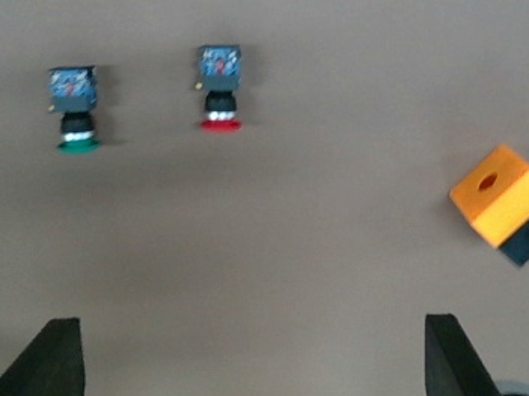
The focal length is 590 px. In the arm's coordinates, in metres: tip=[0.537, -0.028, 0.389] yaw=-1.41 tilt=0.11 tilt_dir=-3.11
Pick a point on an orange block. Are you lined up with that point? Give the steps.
Orange block: pixel (505, 190)
Where the gripper would land: (283, 83)
Gap right in the image ~ 0.194 m
Gap up in the image ~ -0.084 m
Image right, in the arm's axes = (cos(yaw), sin(yaw)) = (cos(-1.41), sin(-1.41)) = (0.160, -0.987)
Image up, in the arm's axes = (-sin(yaw), cos(yaw)) = (0.987, 0.160)
Move = gap right * image right + gap up * image up = 0.194 * (0.160, -0.987) + (-0.084) * (0.987, 0.160) = (-0.052, -0.205) m
Goal = tip + move = (0.537, -0.028) + (-0.052, -0.205) = (0.485, -0.233) m
Distance to move = sqrt((-0.052)**2 + (-0.205)**2) = 0.211 m
Lined up (within 0.02 m)? 0.211 >= 0.02, so no
